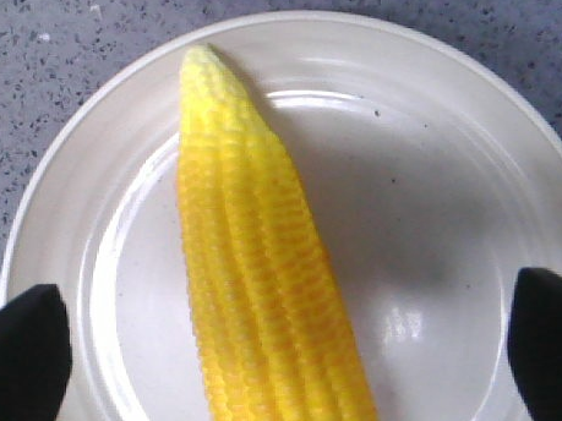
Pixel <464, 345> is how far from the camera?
21.1cm
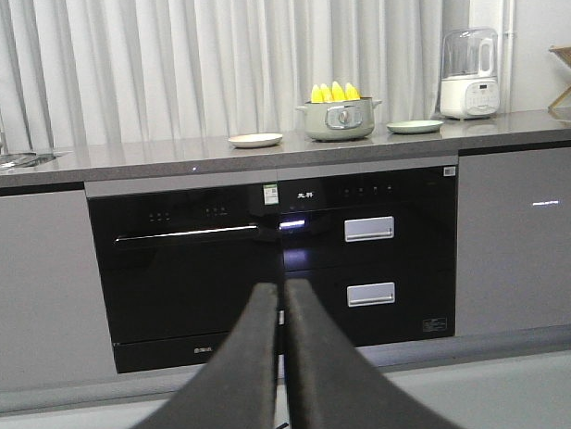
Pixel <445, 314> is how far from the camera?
165.5cm
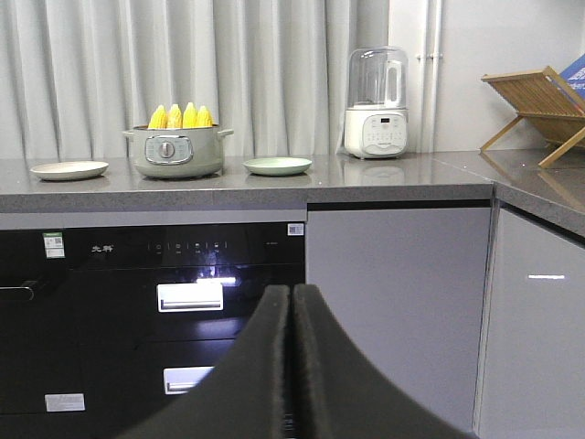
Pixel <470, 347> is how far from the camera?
123.1cm
